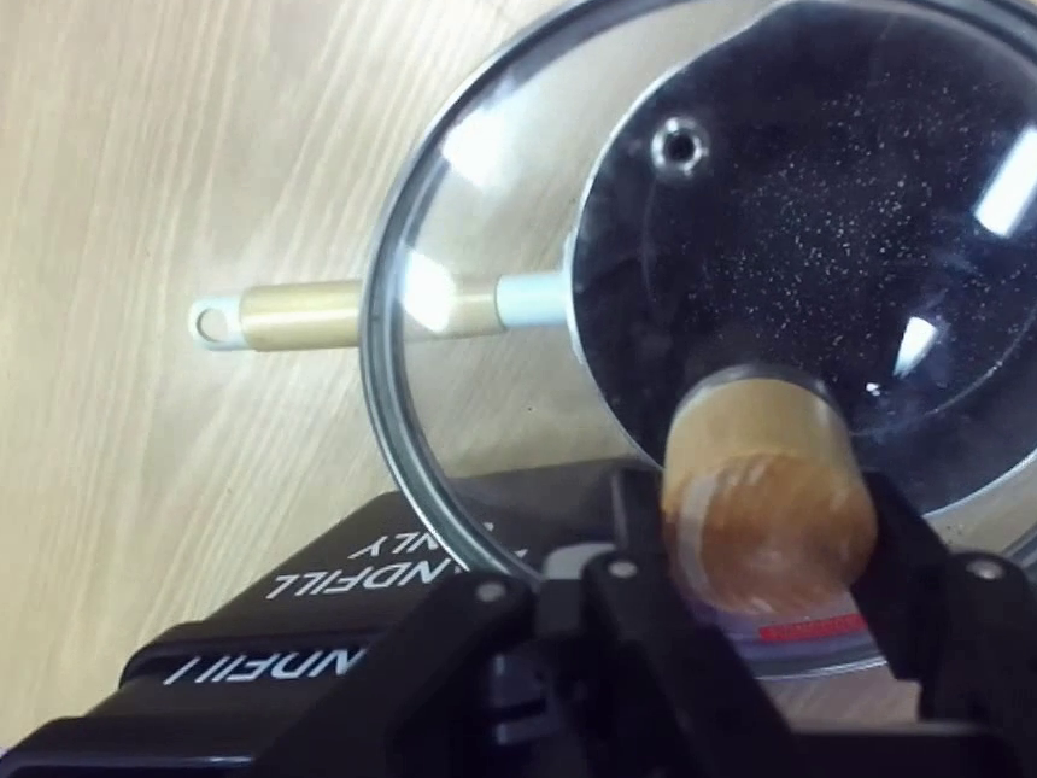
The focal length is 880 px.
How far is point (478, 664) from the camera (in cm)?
10.6
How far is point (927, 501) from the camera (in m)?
0.194
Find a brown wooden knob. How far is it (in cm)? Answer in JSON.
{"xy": [767, 501], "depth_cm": 15.0}
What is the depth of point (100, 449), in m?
0.509
